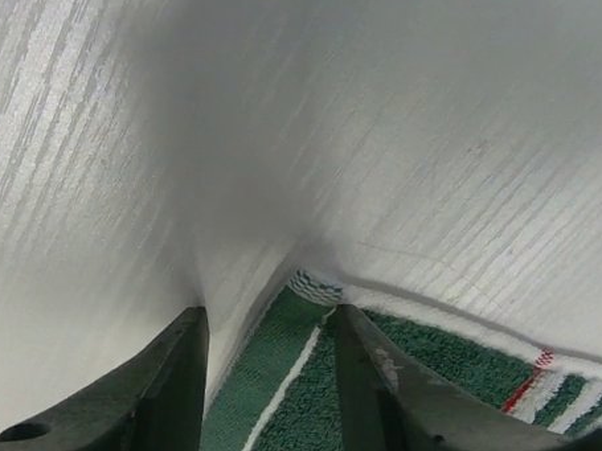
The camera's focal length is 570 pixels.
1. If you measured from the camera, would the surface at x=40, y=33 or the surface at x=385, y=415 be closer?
surface at x=385, y=415
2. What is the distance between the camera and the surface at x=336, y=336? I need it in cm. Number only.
14.3
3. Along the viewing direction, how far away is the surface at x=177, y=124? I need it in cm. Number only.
12.2
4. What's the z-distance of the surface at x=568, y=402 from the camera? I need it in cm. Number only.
18.2
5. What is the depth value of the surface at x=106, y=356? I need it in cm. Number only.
14.9
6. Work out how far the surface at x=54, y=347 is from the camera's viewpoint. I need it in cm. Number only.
14.6
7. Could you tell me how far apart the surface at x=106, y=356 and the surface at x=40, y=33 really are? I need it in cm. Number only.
8.2
